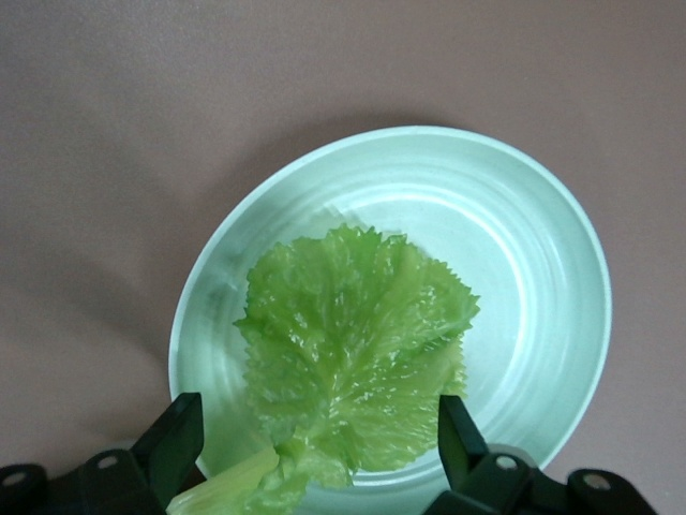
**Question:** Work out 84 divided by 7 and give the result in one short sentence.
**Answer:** 84 divided by 7 is 12.

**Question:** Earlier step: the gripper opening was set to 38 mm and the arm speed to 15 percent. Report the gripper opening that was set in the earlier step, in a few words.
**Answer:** 38 mm

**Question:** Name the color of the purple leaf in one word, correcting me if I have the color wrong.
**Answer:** Green

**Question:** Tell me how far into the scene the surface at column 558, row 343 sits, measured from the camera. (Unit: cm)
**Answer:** 21.1 cm

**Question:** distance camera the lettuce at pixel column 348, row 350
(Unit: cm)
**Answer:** 15.7 cm

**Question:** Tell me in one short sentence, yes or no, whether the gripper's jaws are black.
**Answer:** Yes, the gripper's jaws are black.

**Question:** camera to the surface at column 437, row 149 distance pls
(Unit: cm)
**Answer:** 16.3 cm

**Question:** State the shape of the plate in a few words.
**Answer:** Round, with a raised rim

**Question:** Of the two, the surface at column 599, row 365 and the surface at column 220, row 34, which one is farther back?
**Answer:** The surface at column 599, row 365

